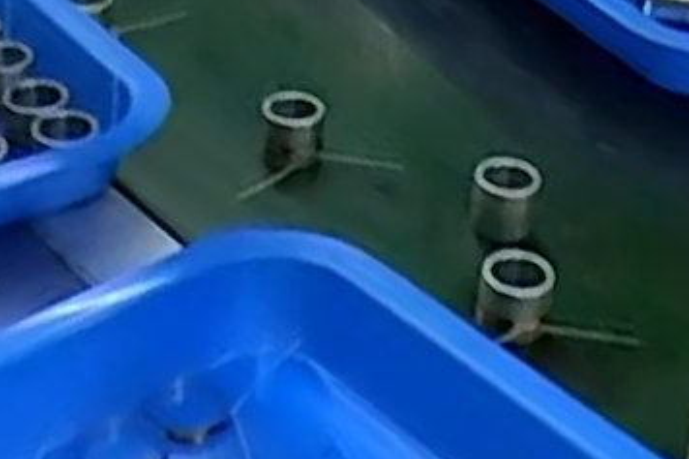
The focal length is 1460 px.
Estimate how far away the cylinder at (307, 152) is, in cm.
58.6
